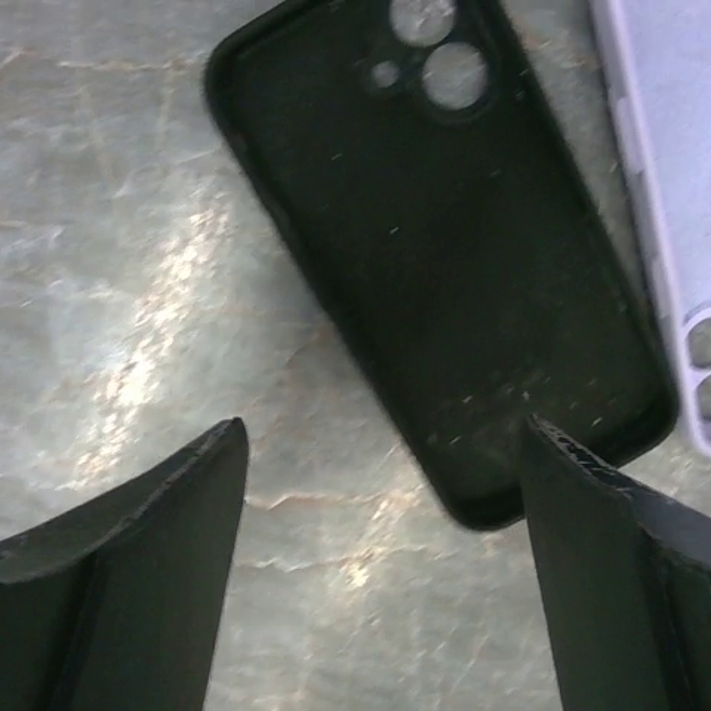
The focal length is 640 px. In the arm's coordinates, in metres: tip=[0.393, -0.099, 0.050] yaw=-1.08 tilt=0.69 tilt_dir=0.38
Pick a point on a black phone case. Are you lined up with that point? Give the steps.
Black phone case: pixel (425, 200)
Where the gripper would land if lowered vertically: (372, 397)
Error right in the image: about 0.014 m
Error up in the image: about 0.055 m
Image right, in the arm's axes = (cos(yaw), sin(yaw)) = (cos(-1.08), sin(-1.08)) = (0.471, -0.882)
Image up, in the arm's axes = (-sin(yaw), cos(yaw)) = (0.882, 0.471)
Move = error right * image right + error up * image up = 0.014 * (0.471, -0.882) + 0.055 * (0.882, 0.471) = (0.055, 0.014) m
New position = tip + move = (0.393, -0.099) + (0.055, 0.014) = (0.448, -0.085) m
Length of the move = sqrt(0.055^2 + 0.014^2) = 0.057 m
Lined up (within 0.02 m)? 0.057 >= 0.02, so no
